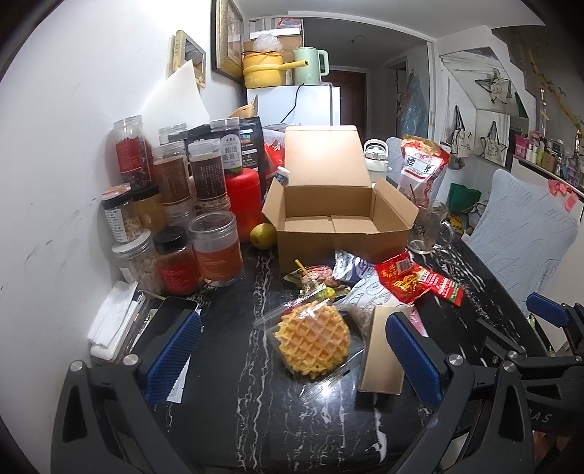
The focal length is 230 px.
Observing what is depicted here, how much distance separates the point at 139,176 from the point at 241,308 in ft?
0.967

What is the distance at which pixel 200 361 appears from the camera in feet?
0.820

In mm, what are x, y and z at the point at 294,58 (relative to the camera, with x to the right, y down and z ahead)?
(17, -1048, 919)

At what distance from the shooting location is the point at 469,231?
1.575m

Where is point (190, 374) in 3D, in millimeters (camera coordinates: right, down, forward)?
(-128, 164, 232)

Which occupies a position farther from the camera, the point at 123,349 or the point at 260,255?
the point at 260,255

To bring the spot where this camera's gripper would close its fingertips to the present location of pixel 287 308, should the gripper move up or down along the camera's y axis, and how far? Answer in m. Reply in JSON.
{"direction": "down", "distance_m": 0.043}

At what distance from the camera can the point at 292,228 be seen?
1.766 feet

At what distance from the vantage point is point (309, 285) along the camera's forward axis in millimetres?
308

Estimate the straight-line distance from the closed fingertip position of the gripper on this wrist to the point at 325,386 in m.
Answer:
0.163

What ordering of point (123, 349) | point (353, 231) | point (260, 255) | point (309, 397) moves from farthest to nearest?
point (353, 231), point (260, 255), point (123, 349), point (309, 397)

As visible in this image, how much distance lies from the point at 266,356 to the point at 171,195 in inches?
11.42

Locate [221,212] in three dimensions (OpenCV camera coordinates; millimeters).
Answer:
(-123, -60, 382)

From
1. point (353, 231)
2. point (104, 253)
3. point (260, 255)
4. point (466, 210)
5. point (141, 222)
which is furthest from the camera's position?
point (466, 210)

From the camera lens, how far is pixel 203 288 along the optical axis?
37.3 cm

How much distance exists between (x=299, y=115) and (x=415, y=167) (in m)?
0.789

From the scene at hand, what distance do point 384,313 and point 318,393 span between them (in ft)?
0.390

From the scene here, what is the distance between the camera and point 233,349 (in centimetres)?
27.0

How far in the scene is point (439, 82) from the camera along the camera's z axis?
4.301 ft

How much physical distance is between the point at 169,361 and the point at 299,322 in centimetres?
19.1

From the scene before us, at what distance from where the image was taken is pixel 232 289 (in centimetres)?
37.2

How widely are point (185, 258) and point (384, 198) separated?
42.7 cm

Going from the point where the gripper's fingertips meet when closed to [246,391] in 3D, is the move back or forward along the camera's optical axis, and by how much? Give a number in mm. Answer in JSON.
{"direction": "forward", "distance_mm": 88}

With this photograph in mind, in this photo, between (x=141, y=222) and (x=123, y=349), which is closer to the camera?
(x=123, y=349)

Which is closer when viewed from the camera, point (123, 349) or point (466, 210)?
point (123, 349)

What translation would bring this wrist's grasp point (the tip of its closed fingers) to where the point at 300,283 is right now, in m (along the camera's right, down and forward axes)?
(0.015, 0.024, 0.222)

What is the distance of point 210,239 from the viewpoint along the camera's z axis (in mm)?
330
